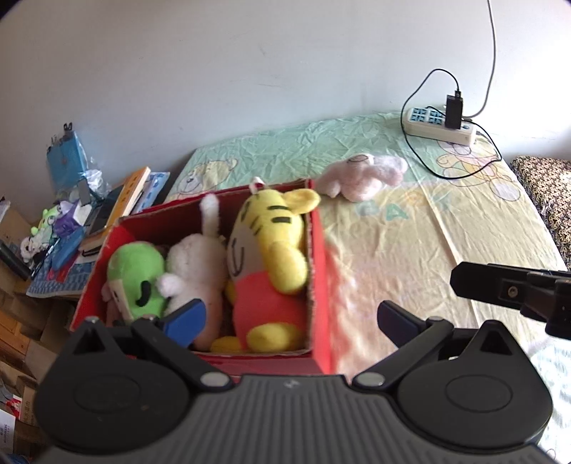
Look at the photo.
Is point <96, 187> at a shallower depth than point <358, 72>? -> no
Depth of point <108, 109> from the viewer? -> 596 mm
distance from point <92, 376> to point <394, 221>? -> 396 mm
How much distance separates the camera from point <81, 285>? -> 478 mm
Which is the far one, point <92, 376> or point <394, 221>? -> point <394, 221>
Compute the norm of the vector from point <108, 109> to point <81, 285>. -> 527 mm
